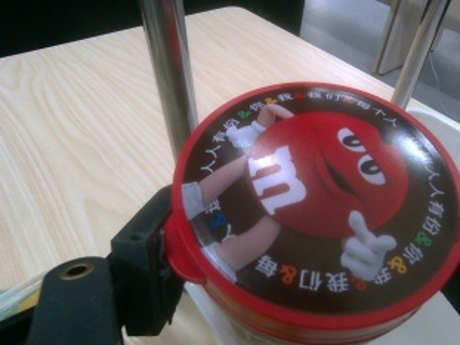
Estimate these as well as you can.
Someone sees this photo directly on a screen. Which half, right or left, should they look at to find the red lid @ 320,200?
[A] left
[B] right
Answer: [B] right
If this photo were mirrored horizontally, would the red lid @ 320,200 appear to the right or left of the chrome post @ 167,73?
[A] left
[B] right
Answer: [A] left
